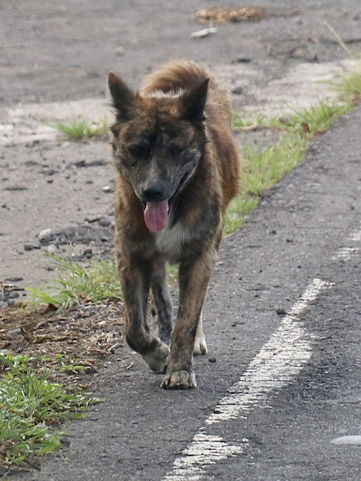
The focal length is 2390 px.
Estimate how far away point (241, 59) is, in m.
27.125
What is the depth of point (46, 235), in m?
16.734
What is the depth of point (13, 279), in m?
15.094
